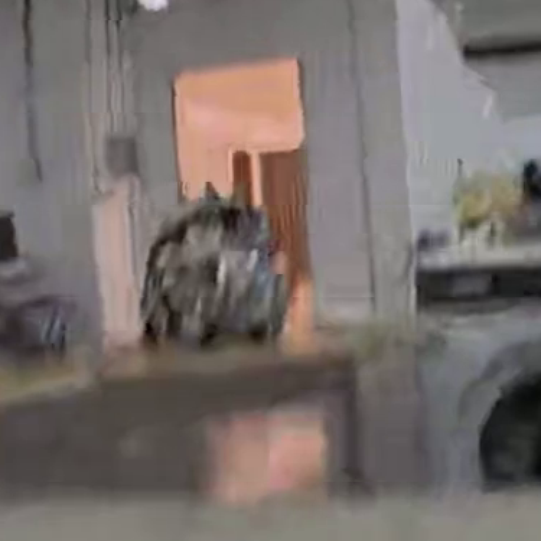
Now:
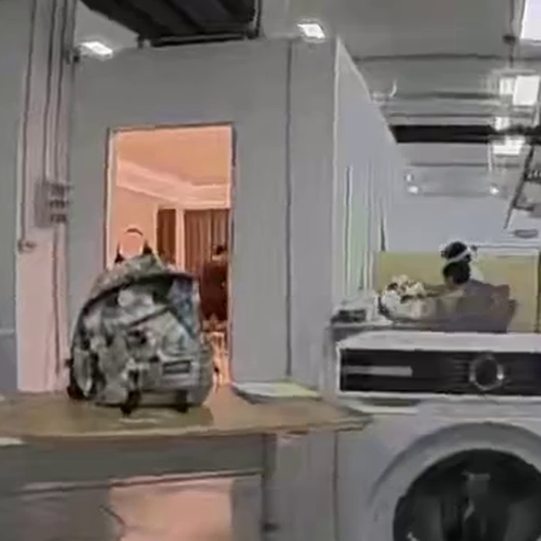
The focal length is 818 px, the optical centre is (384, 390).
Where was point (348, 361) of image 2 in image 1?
[424, 284]
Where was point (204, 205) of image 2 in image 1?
[278, 146]
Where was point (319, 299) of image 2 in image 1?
[398, 227]
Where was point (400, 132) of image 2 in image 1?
[469, 52]
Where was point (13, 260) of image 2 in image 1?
[90, 214]
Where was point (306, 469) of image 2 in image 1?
[390, 394]
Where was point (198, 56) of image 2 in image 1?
out of view
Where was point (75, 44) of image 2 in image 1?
out of view
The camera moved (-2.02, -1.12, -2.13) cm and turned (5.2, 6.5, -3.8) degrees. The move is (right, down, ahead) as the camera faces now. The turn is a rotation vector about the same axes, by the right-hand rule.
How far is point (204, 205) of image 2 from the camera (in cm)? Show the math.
Same point in image 1: (278, 146)
Lens distortion: too large to triangulate
Depth by eye ≈ 647.3 cm
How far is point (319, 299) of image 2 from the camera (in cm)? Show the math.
Same point in image 1: (398, 227)
Lens distortion: small
With the camera's turn undone = (398, 227) rotated by (-5.2, -6.5, 3.8) degrees = (314, 301)
Disparity in x = 314 - 319 = -5 px, too small to triangulate
Depth by eye ≈ 619.3 cm
